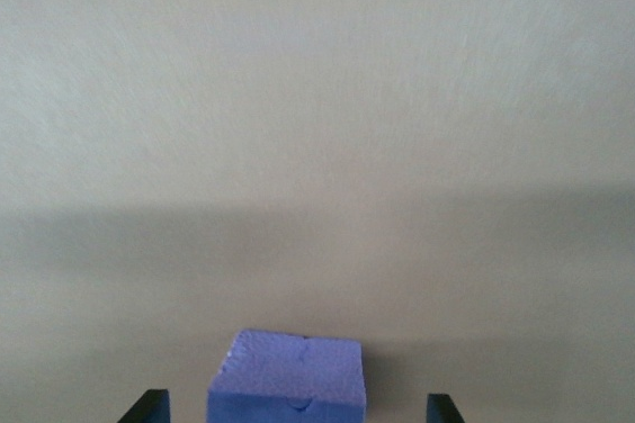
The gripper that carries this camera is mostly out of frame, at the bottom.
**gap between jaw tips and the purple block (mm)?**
approximately 17mm

